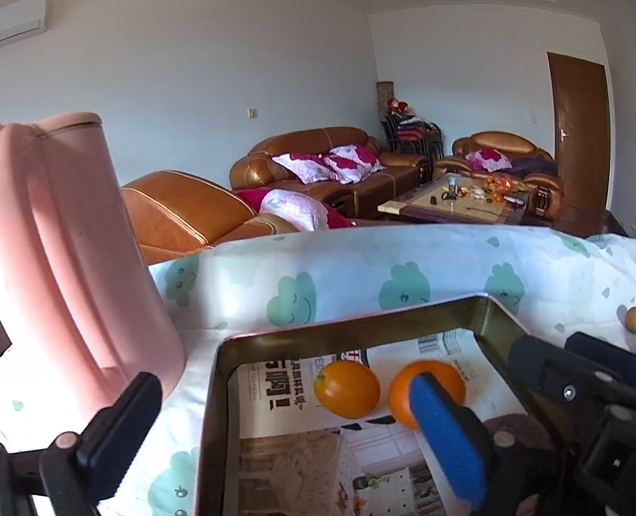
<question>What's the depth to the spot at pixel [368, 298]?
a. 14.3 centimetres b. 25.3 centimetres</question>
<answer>b</answer>
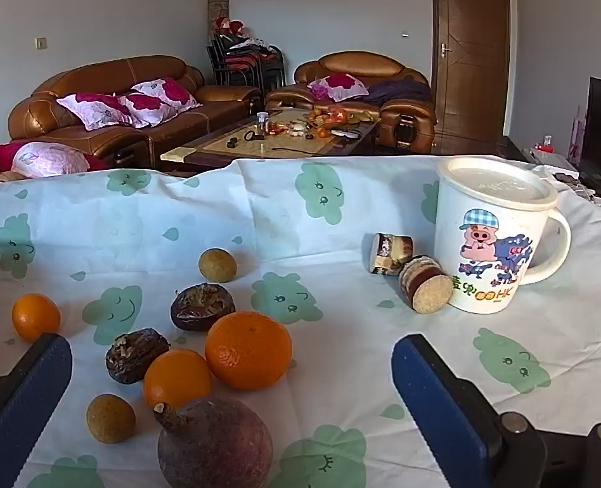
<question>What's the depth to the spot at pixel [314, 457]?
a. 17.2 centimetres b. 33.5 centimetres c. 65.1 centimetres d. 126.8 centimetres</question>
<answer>a</answer>
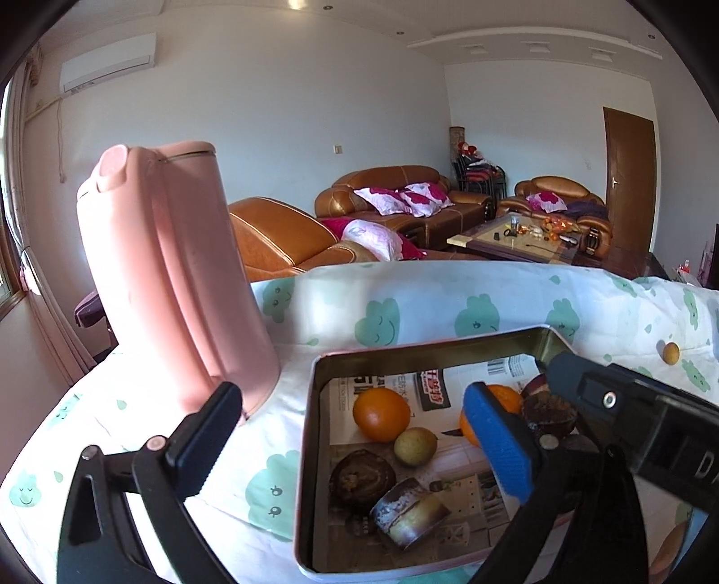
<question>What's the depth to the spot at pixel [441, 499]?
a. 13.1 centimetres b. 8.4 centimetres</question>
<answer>a</answer>
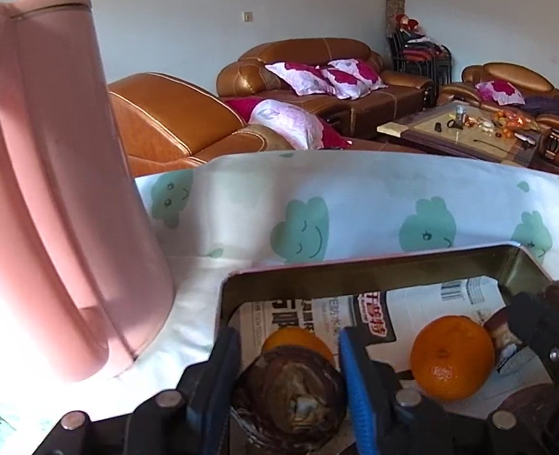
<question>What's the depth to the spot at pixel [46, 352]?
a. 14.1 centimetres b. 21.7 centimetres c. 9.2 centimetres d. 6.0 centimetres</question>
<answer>c</answer>
